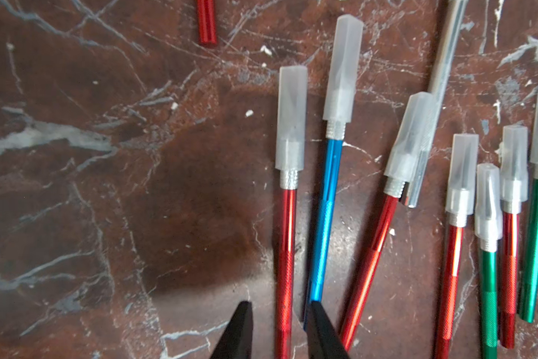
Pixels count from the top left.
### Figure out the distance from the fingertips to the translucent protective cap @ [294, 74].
The gap is 3.5 in.

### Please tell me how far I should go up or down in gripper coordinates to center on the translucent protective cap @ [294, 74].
Go 2.9 in up.

